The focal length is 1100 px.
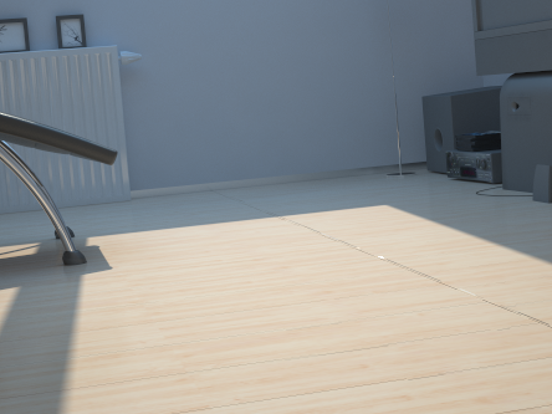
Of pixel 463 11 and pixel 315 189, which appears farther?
pixel 463 11

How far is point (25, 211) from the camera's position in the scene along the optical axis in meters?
5.55

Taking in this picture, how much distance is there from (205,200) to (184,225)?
974 millimetres

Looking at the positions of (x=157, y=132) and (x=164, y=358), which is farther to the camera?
(x=157, y=132)

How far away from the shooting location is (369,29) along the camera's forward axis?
602 centimetres

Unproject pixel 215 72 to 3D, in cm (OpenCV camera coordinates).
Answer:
(-32, -72, 585)

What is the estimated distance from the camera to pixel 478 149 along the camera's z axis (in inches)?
202

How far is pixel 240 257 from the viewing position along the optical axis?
11.1ft

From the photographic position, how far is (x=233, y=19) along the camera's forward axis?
5848 millimetres

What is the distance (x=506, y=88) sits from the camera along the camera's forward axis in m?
4.65

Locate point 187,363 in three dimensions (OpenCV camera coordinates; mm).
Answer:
(-168, 296, 2106)

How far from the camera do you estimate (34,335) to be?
8.18ft

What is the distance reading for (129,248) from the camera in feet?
12.6

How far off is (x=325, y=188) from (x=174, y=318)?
300cm

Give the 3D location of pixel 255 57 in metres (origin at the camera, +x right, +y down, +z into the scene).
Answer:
(-0.11, -0.80, 5.89)

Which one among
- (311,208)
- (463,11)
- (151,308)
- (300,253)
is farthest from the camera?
(463,11)

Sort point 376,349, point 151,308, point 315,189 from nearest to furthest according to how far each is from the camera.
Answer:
1. point 376,349
2. point 151,308
3. point 315,189

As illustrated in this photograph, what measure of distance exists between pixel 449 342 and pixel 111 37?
397cm

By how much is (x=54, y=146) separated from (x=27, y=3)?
225 cm

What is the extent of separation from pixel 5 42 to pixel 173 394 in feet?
13.2

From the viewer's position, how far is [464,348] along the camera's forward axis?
2.04 m

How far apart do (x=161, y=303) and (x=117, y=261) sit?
826 mm

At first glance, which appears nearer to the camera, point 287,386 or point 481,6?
point 287,386
